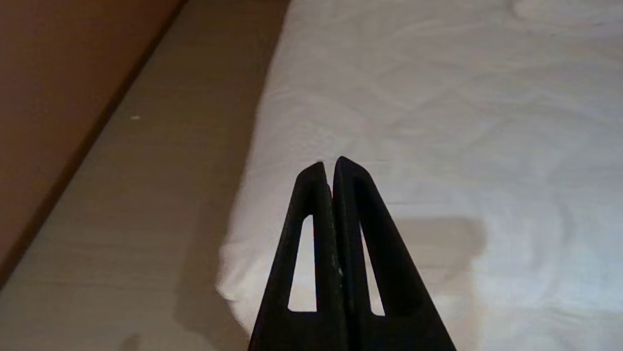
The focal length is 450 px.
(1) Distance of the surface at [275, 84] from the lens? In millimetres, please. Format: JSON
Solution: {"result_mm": 776}
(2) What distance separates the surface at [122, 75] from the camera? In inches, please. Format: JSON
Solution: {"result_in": 67.3}
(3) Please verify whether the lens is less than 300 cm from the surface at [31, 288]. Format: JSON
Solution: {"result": true}
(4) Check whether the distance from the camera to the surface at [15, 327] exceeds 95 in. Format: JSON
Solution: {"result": false}
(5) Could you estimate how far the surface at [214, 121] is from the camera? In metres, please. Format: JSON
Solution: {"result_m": 1.612}
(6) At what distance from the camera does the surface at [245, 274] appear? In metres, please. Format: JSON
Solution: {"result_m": 0.524}
